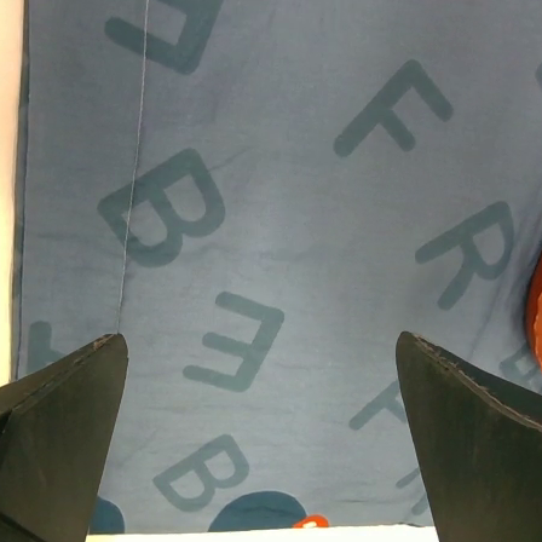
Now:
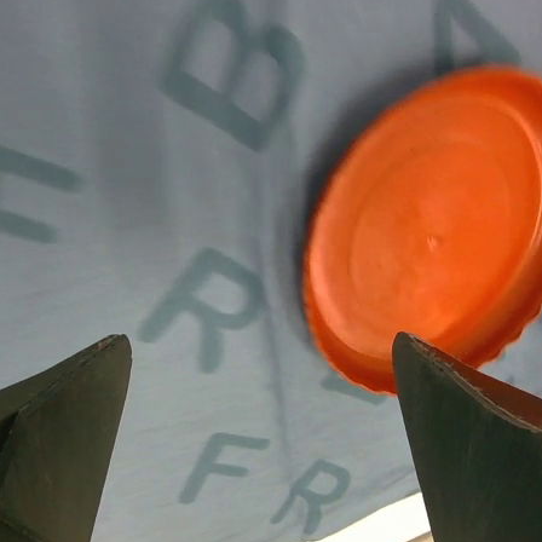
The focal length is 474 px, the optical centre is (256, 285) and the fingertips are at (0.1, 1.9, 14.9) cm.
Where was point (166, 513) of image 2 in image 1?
[334, 431]
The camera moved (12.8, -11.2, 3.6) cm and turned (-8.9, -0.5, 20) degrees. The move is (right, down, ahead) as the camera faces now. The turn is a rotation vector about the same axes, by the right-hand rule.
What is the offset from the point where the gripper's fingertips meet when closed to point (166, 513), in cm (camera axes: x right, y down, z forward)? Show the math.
Same point in image 1: (334, 431)
Lens distortion: small
Without the rotation = (334, 431) rotated by (8.9, 0.5, -20) degrees = (367, 320)
Shift in x = 367 - 166 = 201 px
Pixels from centre = 367 - 256 = 111 px
Depth = (focal length * move right - pixels from centre * move ahead) / shift = (474 * 12.8 - 111 * 3.6) / 201 = (6067.2 - 399.6) / 201 = 5667.6 / 201 = 28.2 cm
Right of the camera = (x - centre x) * depth / focal length = (166 - 256) * 28.2 / 474 = -5.4 cm
Down from the camera = (y - centre y) * depth / focal length = (513 - 285) * 28.2 / 474 = 13.6 cm
From the fingertips = (right, down, depth) - fingertips = (-5.4, 13.6, 28.2) - (0.1, 1.9, 14.9) = (-5.5, 11.7, 13.3) cm
Between the fingers? no
